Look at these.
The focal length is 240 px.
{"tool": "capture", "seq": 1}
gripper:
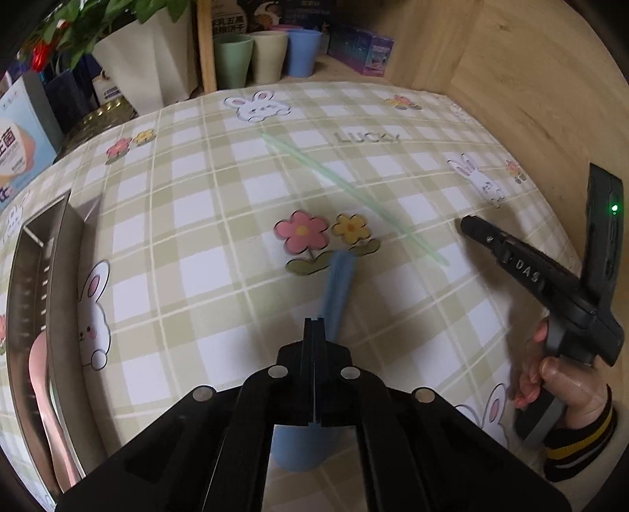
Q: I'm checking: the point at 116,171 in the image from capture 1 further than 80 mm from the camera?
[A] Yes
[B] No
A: [A] Yes
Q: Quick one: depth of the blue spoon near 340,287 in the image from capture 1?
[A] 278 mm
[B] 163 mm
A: [B] 163 mm
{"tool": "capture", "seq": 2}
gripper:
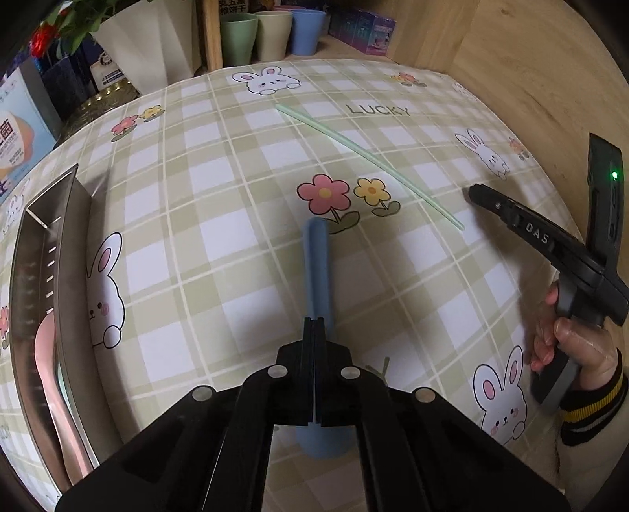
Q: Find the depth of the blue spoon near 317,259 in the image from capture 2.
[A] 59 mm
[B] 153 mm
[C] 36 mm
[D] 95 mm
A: [B] 153 mm
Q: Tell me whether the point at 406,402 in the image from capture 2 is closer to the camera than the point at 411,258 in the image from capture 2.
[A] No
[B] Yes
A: [B] Yes
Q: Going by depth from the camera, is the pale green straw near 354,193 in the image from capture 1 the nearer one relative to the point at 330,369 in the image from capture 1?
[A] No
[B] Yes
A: [A] No
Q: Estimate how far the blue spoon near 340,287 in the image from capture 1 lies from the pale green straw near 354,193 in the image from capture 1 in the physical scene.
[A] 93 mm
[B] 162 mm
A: [A] 93 mm
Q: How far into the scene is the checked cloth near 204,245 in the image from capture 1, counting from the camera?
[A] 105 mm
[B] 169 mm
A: [B] 169 mm
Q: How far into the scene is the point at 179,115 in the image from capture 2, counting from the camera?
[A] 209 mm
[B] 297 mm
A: [A] 209 mm
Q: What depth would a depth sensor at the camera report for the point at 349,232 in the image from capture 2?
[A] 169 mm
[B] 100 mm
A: [A] 169 mm
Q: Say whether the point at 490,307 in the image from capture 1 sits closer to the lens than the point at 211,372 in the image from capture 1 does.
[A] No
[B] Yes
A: [A] No
